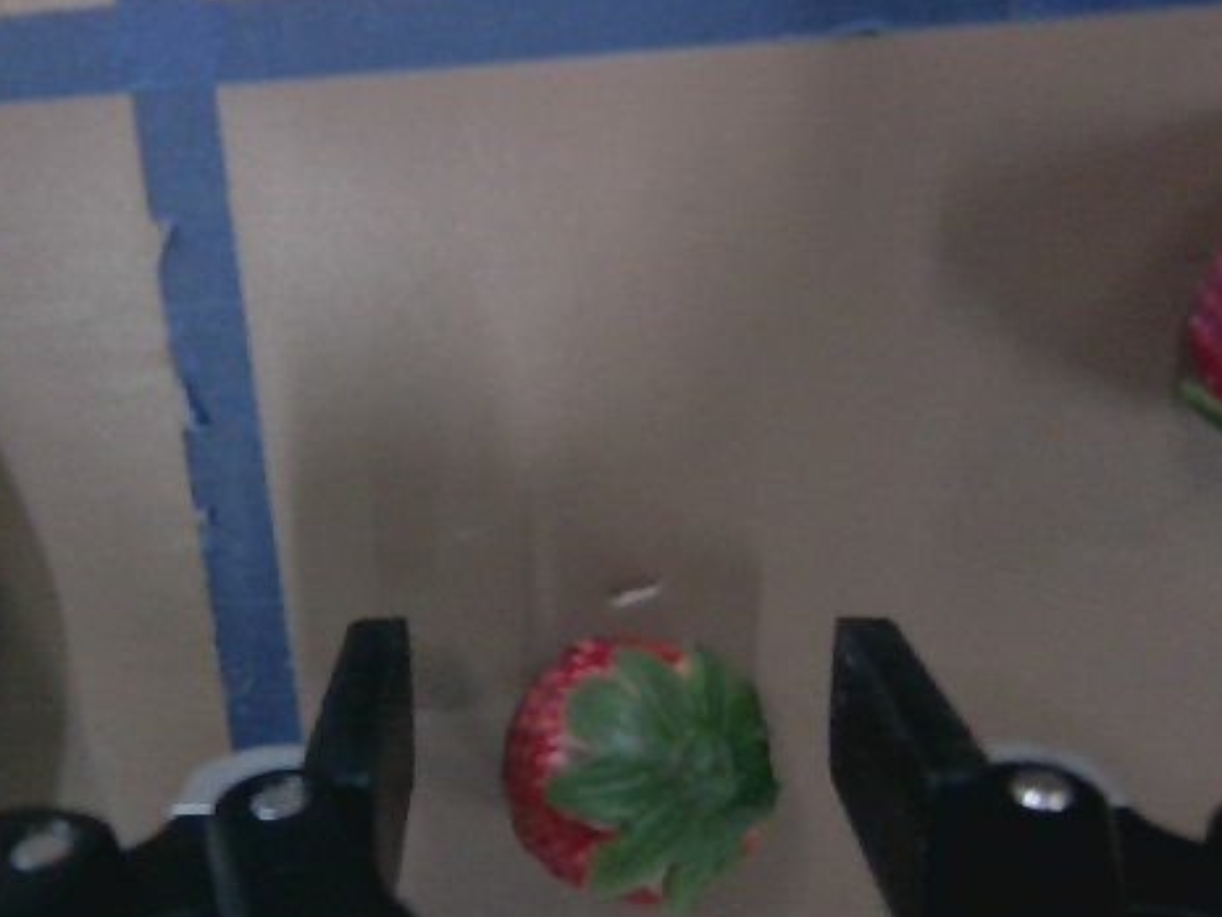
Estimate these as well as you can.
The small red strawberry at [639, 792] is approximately 1.2 in in width.
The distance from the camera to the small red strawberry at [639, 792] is 5.2 in.
